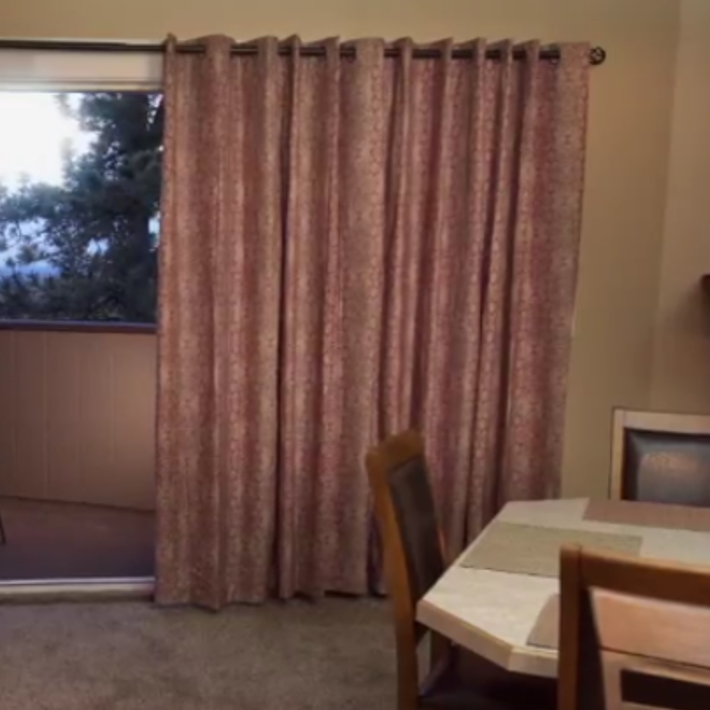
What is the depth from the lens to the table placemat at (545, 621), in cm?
184.3
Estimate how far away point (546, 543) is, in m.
2.375
